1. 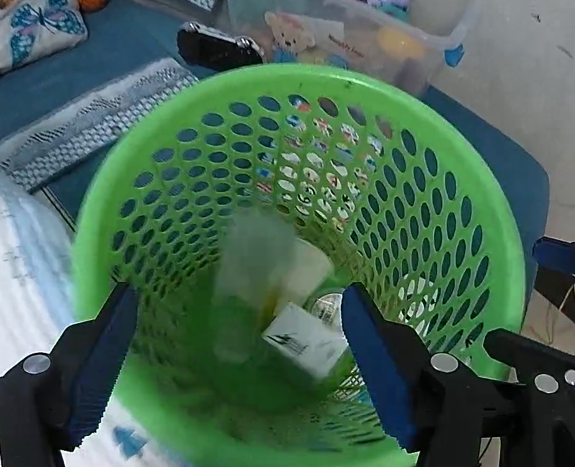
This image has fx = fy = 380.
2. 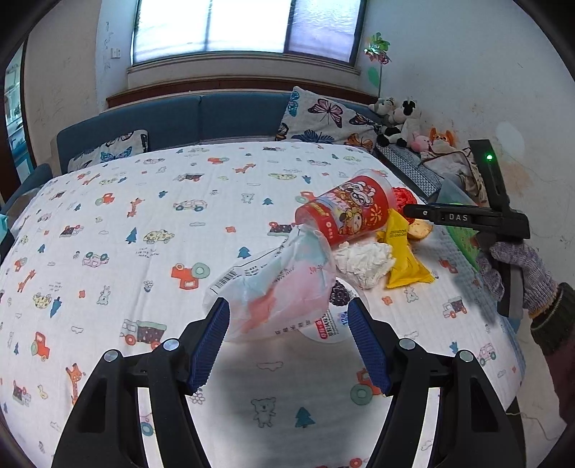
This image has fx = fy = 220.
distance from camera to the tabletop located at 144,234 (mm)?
258 mm
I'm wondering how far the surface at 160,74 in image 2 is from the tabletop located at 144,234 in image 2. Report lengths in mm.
1850 mm
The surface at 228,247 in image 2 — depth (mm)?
260 mm
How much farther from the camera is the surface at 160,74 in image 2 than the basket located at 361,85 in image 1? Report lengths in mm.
905 mm
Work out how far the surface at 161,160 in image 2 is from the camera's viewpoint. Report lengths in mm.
410 mm
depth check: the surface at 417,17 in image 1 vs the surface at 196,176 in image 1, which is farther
the surface at 417,17 in image 1
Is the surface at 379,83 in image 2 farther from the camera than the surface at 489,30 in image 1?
yes
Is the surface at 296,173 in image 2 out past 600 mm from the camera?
no
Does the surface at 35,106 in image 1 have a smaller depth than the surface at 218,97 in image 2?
yes
